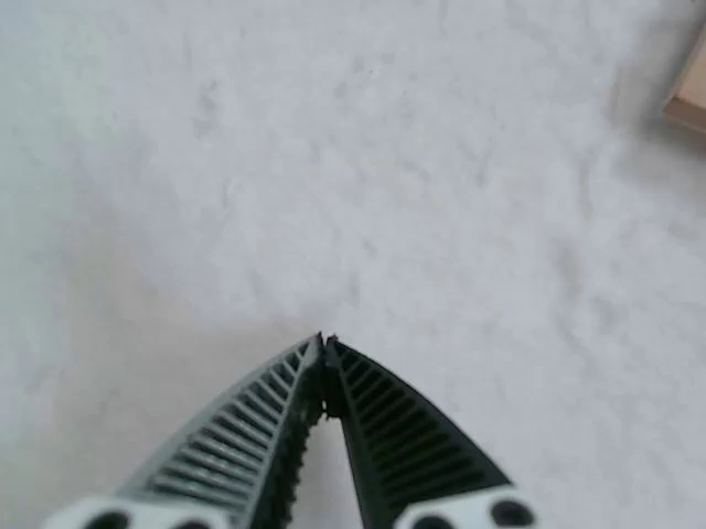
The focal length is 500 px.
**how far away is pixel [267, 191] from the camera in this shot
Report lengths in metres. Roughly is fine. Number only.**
0.15

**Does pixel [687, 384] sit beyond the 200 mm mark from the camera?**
No.

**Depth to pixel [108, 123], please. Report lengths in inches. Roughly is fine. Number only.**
6

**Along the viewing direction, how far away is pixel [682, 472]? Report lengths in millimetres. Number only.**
116

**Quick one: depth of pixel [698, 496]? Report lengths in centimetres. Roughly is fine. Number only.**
11

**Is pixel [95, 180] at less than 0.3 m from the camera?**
Yes.

